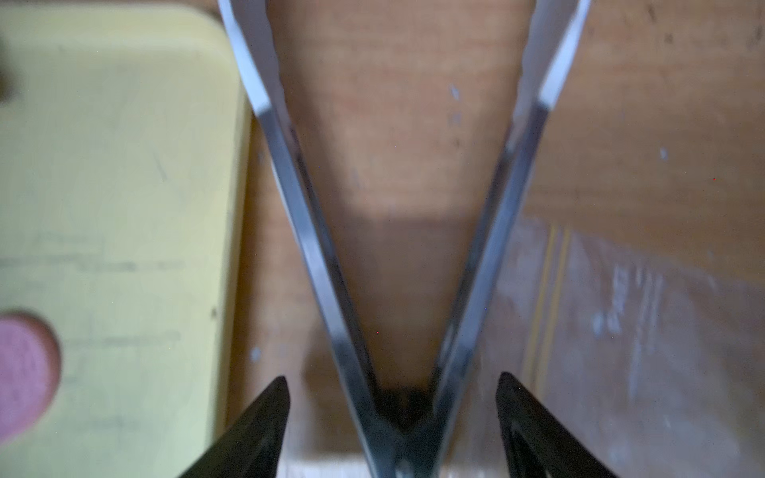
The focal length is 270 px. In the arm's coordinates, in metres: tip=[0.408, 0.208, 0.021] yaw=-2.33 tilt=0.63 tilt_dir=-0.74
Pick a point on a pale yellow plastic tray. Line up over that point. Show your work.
Pale yellow plastic tray: pixel (126, 115)
Spot straight below the gripper: (389, 380)
Gap right in the picture ≈ -0.116 m
Gap up in the picture ≈ 0.102 m
Picture right, in the arm's axes = (cos(yaw), sin(yaw)) = (cos(-2.33), sin(-2.33)) = (-0.688, -0.725)
Picture up, in the arm's axes = (-sin(yaw), cos(yaw)) = (0.725, -0.688)
Move = gap right * picture right + gap up * picture up = -0.116 * (-0.688, -0.725) + 0.102 * (0.725, -0.688) = (0.154, 0.014) m
Target = tip + move = (0.408, 0.208) + (0.154, 0.014) = (0.562, 0.222) m
Distance to move = sqrt(0.154^2 + 0.014^2) = 0.155 m
Lined up before the move (within 0.02 m)? 0.155 >= 0.02, so no
